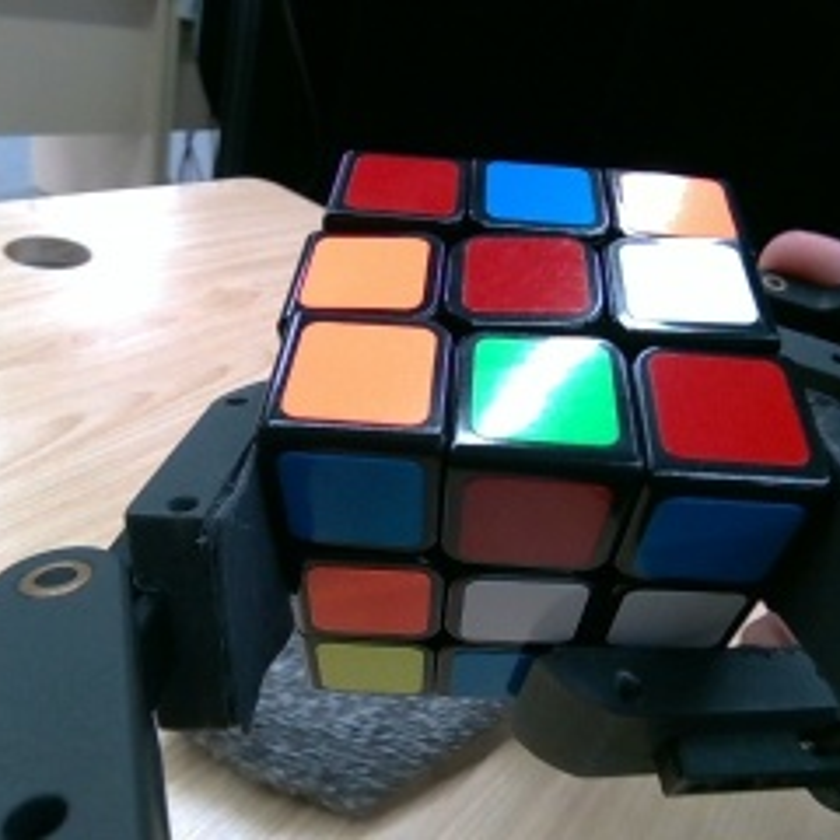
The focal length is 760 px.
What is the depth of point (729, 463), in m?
0.079
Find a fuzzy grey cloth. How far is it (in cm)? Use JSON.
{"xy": [344, 750], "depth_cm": 21.9}
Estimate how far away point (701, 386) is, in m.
0.086
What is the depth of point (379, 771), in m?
0.222
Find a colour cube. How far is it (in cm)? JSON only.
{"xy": [547, 470], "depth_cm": 7.8}
